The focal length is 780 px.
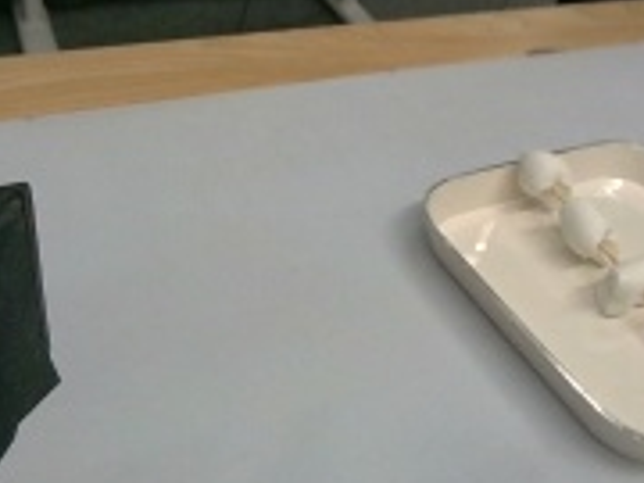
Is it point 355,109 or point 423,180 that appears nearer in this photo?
point 423,180

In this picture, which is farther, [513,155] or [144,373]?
[513,155]

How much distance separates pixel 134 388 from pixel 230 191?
11.3 centimetres

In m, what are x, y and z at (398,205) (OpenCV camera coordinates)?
(0.036, -0.017, 0.356)

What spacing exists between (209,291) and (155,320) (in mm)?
24

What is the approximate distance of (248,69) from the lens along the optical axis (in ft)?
1.557

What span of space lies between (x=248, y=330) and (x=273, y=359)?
0.053ft

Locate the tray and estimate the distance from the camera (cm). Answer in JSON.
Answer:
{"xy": [520, 341], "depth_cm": 28.5}

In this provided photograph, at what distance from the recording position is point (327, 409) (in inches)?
10.45

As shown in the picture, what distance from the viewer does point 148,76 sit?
451mm

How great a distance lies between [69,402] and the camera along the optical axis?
255 mm

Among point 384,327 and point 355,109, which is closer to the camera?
point 384,327

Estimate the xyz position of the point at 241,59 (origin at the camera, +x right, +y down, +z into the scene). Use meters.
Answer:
(-0.050, -0.115, 0.484)

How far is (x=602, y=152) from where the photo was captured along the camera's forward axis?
15.07 inches

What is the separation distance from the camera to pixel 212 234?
0.324 m

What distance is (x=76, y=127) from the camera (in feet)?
1.216

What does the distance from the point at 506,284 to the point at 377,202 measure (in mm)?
71

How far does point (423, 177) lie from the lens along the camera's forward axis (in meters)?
0.375
